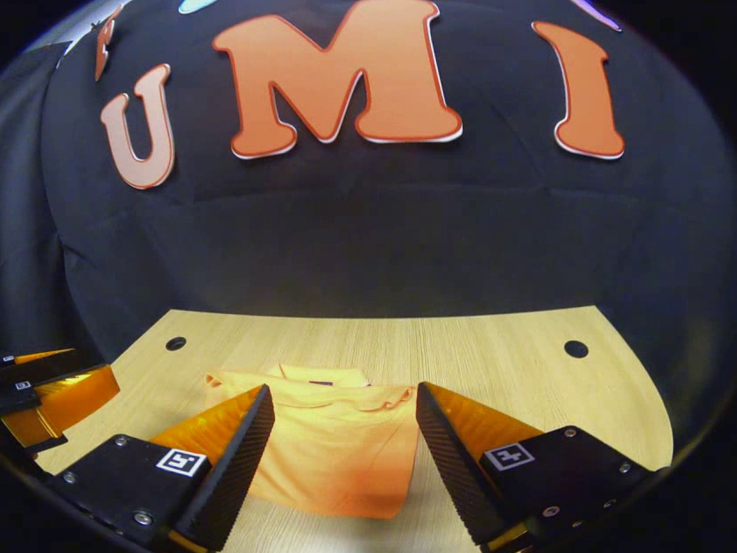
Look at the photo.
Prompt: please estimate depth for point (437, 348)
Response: 48.5cm

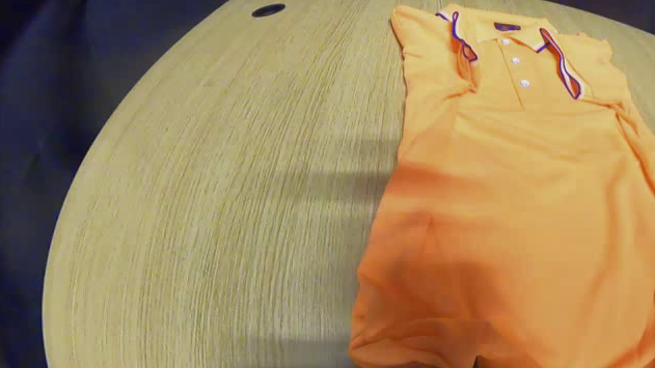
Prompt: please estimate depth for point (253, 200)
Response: 25.3cm

